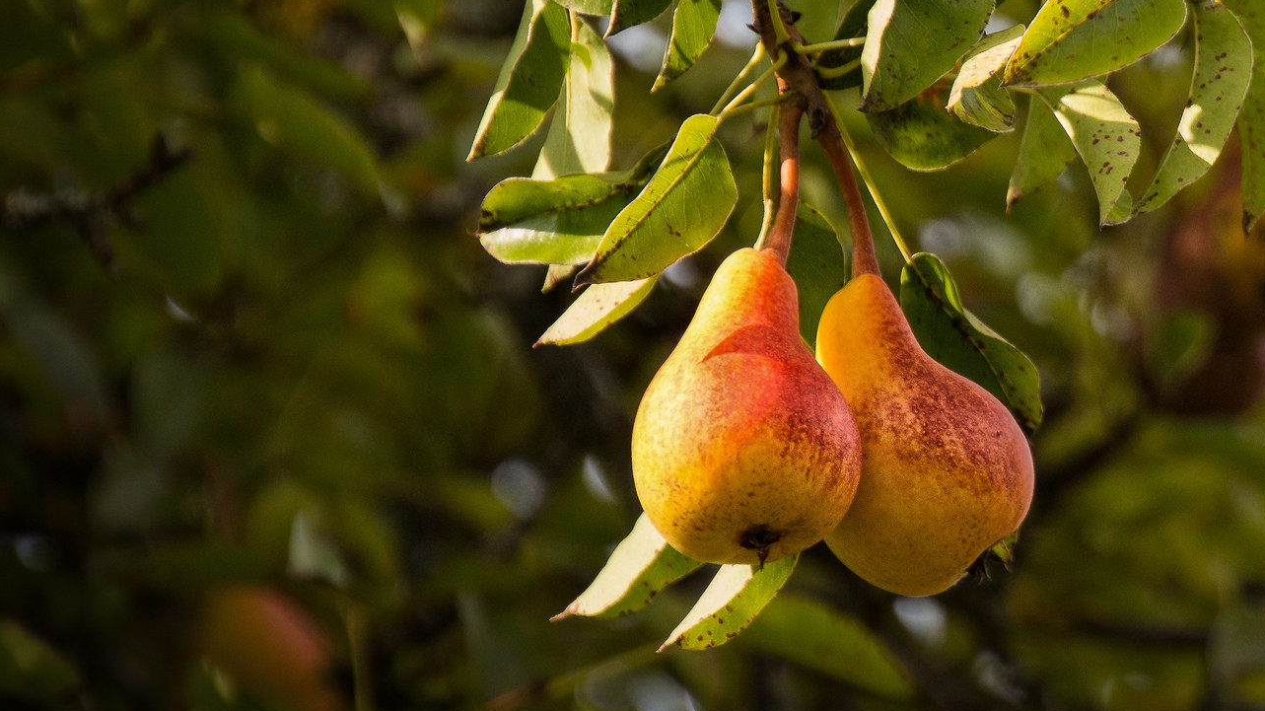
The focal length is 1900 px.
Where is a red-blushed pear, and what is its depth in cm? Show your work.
Pixel: (747, 414)
Endpoints: (731, 560), (784, 111)
Size in pixels = √((784 − 731)² + (560 − 111)²) = 452 px
True size ≈ 11.3 cm
Distance = focal length × true size ÷ size in pixels = 1900 × 11.3 ÷ 452 = 47.5 cm
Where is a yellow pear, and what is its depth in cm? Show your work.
Pixel: (917, 445)
Endpoints: (840, 175), (957, 578)
Size in pixels = √((957 − 840)² + (578 − 175)²) = 420 px
True size ≈ 11.0 cm
Distance = focal length × true size ÷ size in pixels = 1900 × 11.0 ÷ 420 = 49.8 cm
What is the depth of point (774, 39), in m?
0.531
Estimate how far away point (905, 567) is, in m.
0.499
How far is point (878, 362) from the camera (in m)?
0.513
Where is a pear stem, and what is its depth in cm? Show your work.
Pixel: (788, 184)
Endpoints: (780, 259), (796, 104)
Size in pixels = √((796 − 780)² + (259 − 104)²) = 156 px
True size ≈ 4.4 cm
Distance = focal length × true size ÷ size in pixels = 1900 × 4.4 ÷ 156 = 53.6 cm
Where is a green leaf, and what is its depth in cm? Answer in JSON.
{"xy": [1264, 83], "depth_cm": 55.2}
